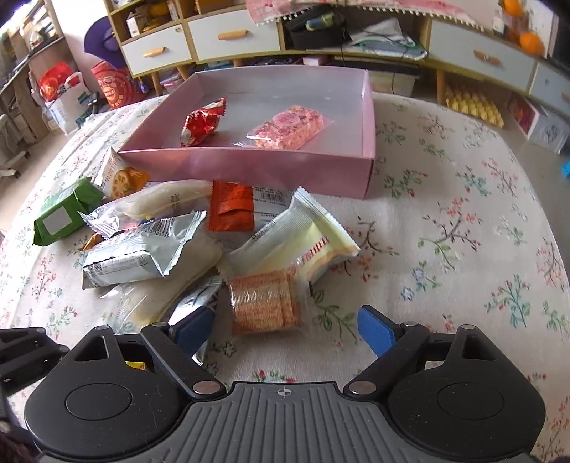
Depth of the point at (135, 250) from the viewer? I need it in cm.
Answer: 15 centimeters.
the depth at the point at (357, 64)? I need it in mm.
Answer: 790 millimeters.
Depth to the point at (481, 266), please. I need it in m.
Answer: 0.17 meters.
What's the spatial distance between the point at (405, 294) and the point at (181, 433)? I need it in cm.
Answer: 17 centimeters.
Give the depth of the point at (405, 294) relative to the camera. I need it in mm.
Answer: 169 millimeters.
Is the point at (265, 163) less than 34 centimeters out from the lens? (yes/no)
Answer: Yes.
